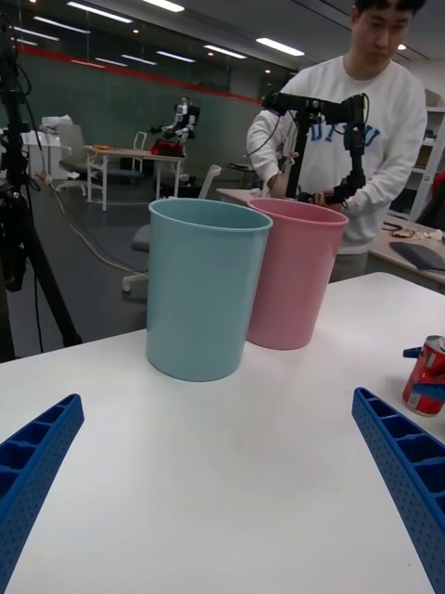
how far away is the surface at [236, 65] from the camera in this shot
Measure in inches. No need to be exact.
206 in, roughly.

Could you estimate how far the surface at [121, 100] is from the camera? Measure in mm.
4787 mm, roughly.

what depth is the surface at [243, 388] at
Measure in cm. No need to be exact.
Around 47 cm.

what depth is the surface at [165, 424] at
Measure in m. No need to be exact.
About 0.39 m.

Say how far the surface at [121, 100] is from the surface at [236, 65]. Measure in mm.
It's about 1777 mm.

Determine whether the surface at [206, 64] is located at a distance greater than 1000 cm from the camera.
No

